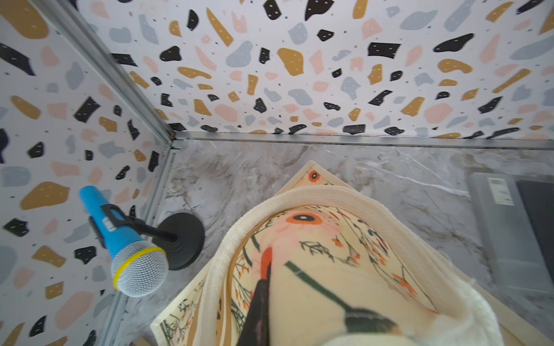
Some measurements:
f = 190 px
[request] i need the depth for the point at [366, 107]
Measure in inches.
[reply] 17.2 in.
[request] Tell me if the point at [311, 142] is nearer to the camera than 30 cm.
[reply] No.
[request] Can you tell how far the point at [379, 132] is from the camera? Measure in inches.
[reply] 19.6 in.
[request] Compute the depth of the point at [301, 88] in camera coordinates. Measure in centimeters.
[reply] 40.8 cm.
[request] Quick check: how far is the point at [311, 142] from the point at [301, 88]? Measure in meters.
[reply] 0.145 m.
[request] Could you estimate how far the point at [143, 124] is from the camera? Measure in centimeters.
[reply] 49.8 cm.
